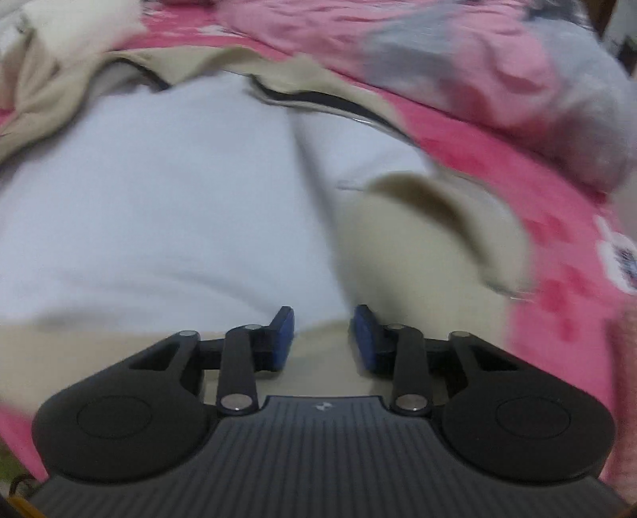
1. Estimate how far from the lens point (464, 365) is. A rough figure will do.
7 centimeters.
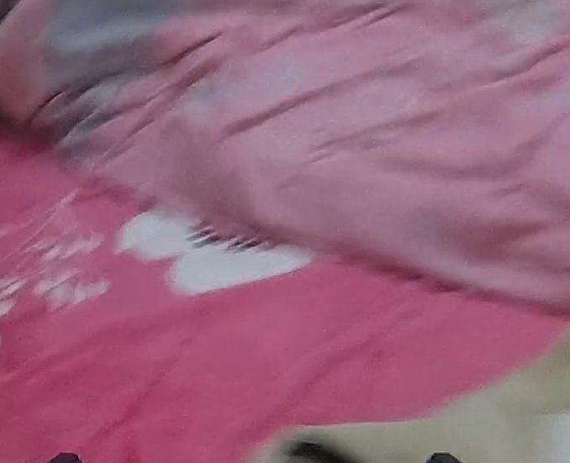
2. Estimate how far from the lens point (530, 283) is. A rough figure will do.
42 centimeters.
